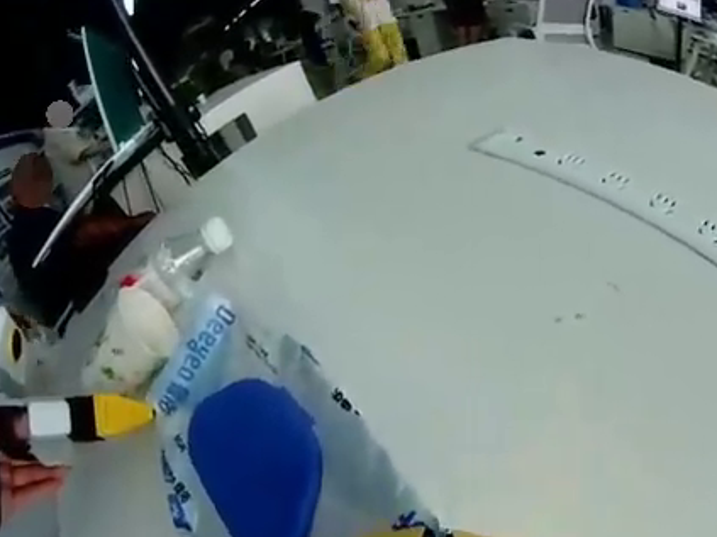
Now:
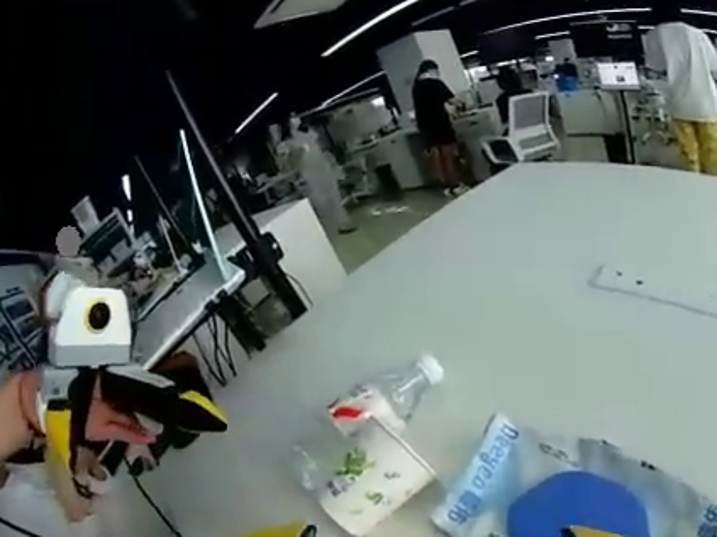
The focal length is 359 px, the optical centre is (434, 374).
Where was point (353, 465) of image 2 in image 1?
[99, 337]
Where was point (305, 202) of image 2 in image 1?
[296, 65]
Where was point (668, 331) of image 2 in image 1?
[539, 216]
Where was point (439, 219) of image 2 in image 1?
[378, 79]
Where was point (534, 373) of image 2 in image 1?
[320, 246]
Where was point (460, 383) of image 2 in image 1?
[252, 252]
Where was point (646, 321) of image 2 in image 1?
[513, 197]
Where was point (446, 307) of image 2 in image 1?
[302, 166]
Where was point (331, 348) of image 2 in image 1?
[197, 210]
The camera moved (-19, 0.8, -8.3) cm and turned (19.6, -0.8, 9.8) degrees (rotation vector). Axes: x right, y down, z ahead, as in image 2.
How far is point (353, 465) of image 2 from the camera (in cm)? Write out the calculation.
Same point in image 1: (99, 337)
Lens distortion: too large to triangulate
Depth by eye ≈ 26.2 cm
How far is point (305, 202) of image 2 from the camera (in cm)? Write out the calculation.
Same point in image 1: (296, 65)
Lens distortion: too large to triangulate
Depth by eye ≈ 177.1 cm
